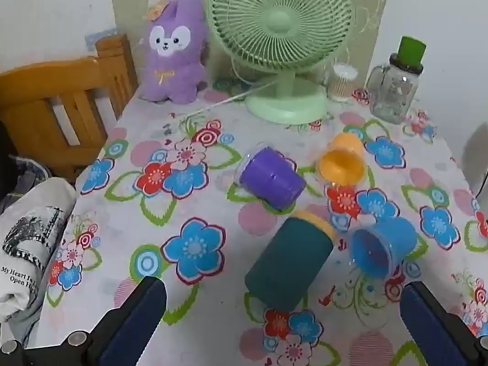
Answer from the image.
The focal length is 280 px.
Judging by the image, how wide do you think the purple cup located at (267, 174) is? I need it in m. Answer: 0.088 m.
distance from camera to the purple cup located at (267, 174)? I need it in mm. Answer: 364 mm.
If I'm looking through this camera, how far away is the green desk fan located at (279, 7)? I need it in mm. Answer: 314 mm.
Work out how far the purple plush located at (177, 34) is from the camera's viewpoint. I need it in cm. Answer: 45.2 cm.
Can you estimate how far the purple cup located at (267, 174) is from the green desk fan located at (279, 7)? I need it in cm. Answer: 22.9 cm.
